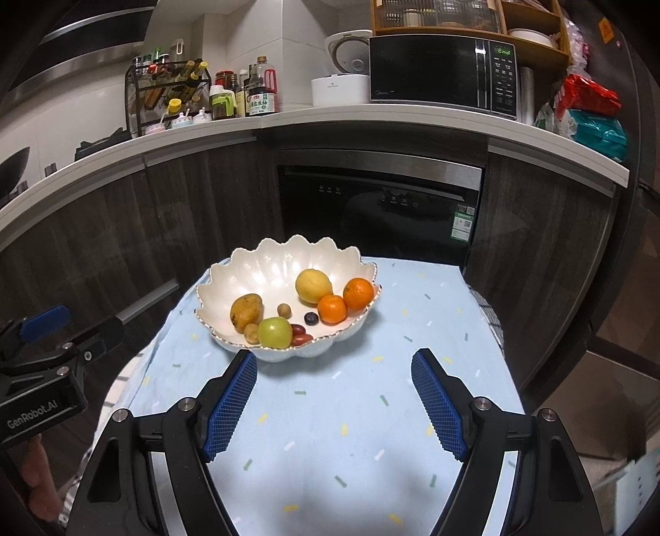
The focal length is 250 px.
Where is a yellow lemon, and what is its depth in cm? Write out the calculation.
Pixel: (314, 285)
Endpoints: (298, 295), (326, 275)
Size in the image = sqrt((326 - 298)**2 + (295 - 275)**2) = 34 px
Physical size ~ 5.4 cm
Depth = focal length * physical size / size in the image = 250 * 5.4 / 34 = 39.7 cm
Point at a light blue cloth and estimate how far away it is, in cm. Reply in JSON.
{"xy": [351, 412], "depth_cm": 26.2}
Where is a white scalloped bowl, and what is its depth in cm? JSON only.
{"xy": [268, 268], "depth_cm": 46.4}
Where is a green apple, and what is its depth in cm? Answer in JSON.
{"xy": [274, 332], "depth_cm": 31.2}
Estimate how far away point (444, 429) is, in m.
0.074
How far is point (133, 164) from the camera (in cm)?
38.9
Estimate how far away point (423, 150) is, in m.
0.469
